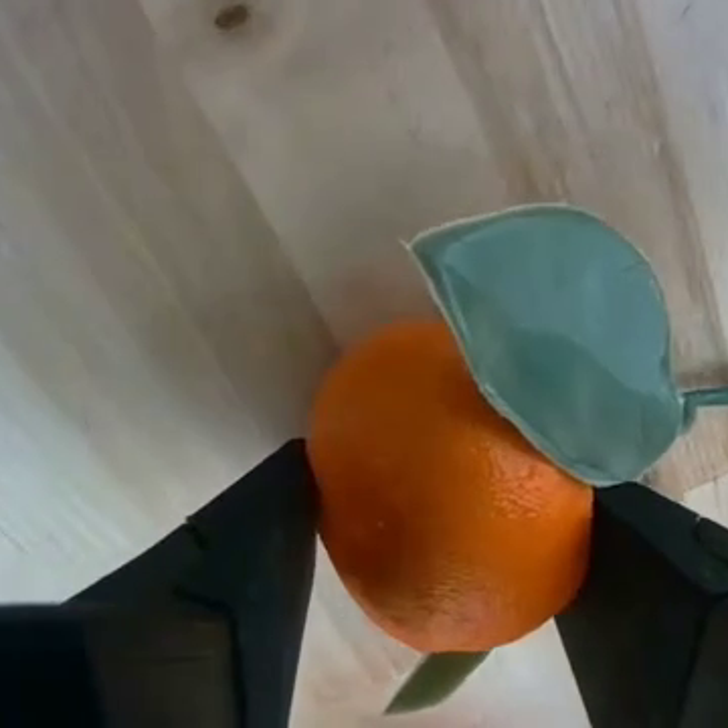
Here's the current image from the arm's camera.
Prompt: I'd like to know the width of the orange.
Response: 42 millimeters

Prompt: Please determine how far apart the green leaf near (544, 290) and the orange near (453, 528) are.
Response: 30 millimeters

Prompt: What's the distance from my viewpoint to the orange?
Response: 79 millimeters

